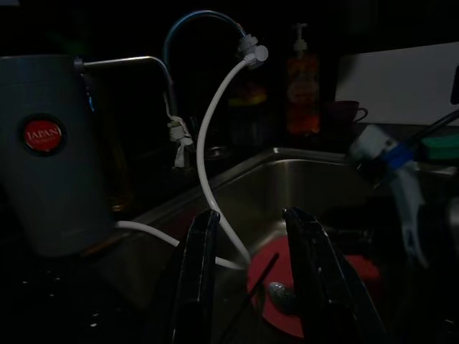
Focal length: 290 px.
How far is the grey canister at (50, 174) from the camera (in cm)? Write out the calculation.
True size ≈ 24.9 cm
Edges: (27, 56), (67, 254)
Size in the image = √((67 - 27)² + (254 - 56)²) = 202 px
Depth = focal length · true size / size in the image = 290 · 24.9 / 202 = 35.7 cm
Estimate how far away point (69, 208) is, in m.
0.38
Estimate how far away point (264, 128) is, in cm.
74.5
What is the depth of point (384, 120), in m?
0.79
